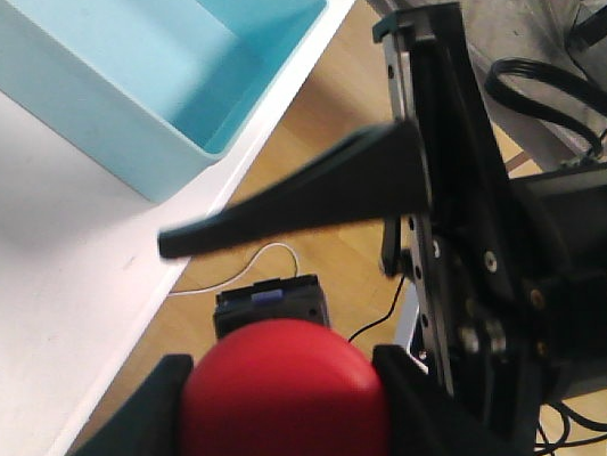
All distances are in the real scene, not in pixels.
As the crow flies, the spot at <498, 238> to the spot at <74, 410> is 32.2 cm.
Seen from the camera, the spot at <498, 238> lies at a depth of 16.3 cm.
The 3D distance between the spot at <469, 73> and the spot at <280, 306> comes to 8.9 cm.
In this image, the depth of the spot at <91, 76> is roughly 36.0 cm.
